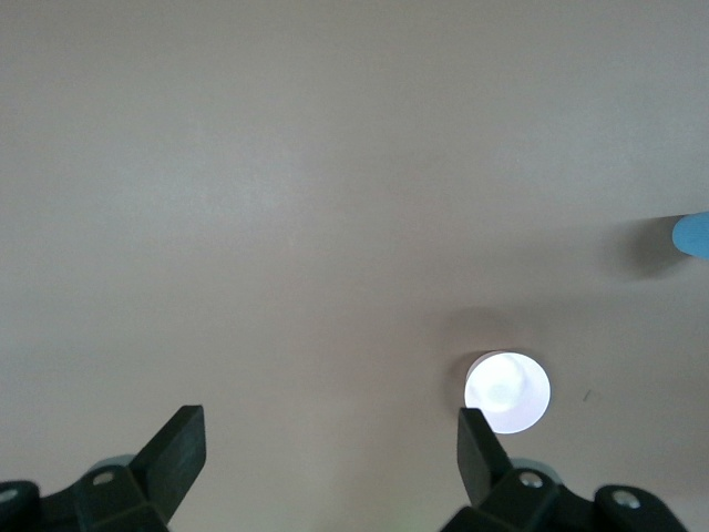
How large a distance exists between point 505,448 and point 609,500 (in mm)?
620

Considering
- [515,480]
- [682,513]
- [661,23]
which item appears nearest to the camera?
[515,480]

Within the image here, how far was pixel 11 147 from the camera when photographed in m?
0.608

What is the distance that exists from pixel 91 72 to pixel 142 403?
0.486 metres

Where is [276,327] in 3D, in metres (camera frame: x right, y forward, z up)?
(-0.120, 0.633, -0.084)

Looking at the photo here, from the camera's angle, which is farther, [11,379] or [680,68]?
[11,379]

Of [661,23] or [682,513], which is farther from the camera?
[682,513]

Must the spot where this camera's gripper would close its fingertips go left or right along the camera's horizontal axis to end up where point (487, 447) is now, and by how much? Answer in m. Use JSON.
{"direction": "right", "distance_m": 0.047}

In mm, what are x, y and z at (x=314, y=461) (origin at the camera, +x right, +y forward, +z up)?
(-68, 661, -295)

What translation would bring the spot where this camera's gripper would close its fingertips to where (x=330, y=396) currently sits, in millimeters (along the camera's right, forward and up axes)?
(-31, 482, -126)

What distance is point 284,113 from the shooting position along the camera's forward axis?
59.0 cm

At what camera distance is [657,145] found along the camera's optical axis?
58.2 centimetres

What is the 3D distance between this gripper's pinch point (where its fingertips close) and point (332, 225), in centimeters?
46.4

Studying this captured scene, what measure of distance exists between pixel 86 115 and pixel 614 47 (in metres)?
0.727

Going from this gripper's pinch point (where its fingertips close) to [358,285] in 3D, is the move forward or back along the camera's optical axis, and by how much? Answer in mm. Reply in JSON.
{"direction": "forward", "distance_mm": 457}

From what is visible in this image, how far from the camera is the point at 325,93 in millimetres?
585

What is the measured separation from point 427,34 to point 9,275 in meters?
0.694

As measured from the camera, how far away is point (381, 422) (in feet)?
2.131

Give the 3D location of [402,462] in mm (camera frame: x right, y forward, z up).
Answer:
(69, 658, -295)

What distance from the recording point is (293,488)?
2.192ft

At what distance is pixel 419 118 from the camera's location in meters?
0.586

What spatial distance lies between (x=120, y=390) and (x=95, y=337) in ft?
0.294

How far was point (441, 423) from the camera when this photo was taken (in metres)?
0.647

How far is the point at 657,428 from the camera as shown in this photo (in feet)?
2.095

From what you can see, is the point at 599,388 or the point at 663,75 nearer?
the point at 663,75

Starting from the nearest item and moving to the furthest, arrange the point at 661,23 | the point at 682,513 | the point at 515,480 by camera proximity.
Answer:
the point at 515,480, the point at 661,23, the point at 682,513

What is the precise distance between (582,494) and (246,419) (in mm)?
530
